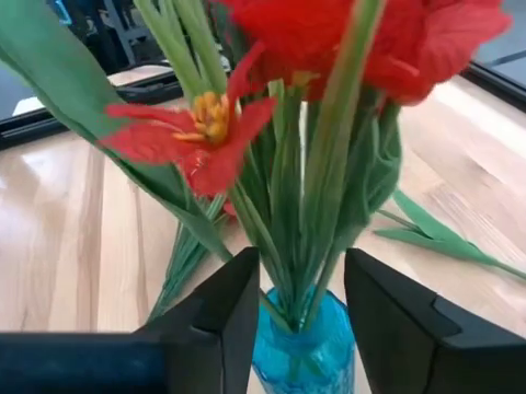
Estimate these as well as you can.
Input: My fingers need to get to the red flower seen at column 197, row 138. Left or right, up or down, forward or back, by how much each?
Output: left 2.8cm / up 4.0cm / back 1.4cm
Input: Looking through the wrist camera, do I go up or down to face the teal vase head-on?
Output: down
Input: How far is it, along the gripper's heading, from the fingertips to the teal vase?
Output: 2.3cm
